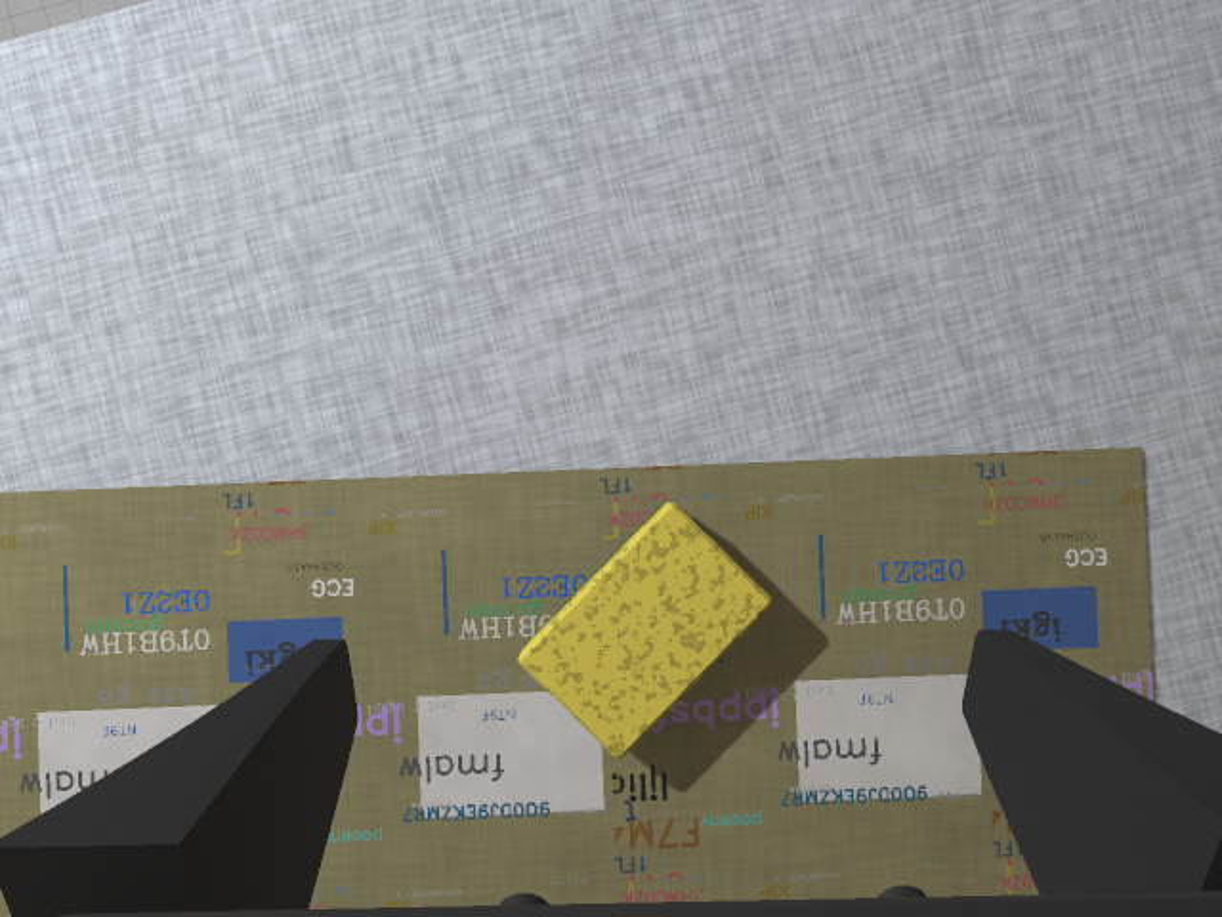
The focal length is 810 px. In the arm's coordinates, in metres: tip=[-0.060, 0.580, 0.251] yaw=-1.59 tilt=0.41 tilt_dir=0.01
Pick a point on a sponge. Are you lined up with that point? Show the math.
Sponge: at (644, 629)
Spot straight below the gripper: (625, 537)
Gap right in the picture ≈ 0.007 m
Gap up in the picture ≈ -0.039 m
Picture right, in the arm's axes = (cos(yaw), sin(yaw)) = (cos(-1.59), sin(-1.59)) = (-0.019, -1.000)
Picture up, in the arm's axes = (-sin(yaw), cos(yaw)) = (1.000, -0.019)
Move = gap right × picture right + gap up × picture up = 0.007 × (-0.019, -1.000) + (-0.039) × (1.000, -0.019) = (-0.039, -0.006) m
Goal = tip + move = (-0.060, 0.580) + (-0.039, -0.006) = (-0.099, 0.574) m
Distance to move = √((-0.039)² + (-0.006)²) = 0.039 m
Lined up (within 0.02 m)? 0.039 ≥ 0.02, so no
